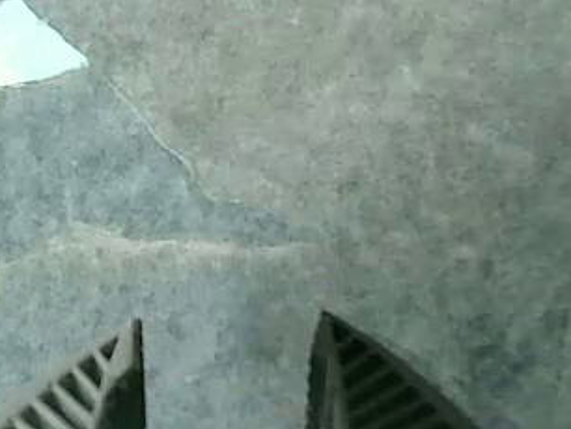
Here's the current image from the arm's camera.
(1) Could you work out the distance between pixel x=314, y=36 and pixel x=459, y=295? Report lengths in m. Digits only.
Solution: 0.052
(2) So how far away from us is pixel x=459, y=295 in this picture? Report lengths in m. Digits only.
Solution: 0.139
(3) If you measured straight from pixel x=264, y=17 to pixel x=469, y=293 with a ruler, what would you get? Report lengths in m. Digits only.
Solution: 0.061
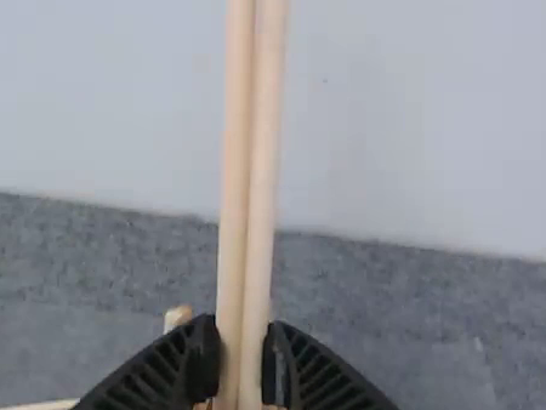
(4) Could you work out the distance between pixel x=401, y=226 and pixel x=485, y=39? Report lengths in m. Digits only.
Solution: 0.155
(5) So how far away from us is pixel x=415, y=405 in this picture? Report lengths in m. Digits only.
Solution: 0.337
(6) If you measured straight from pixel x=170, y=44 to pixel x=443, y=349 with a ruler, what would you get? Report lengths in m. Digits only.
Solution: 0.265
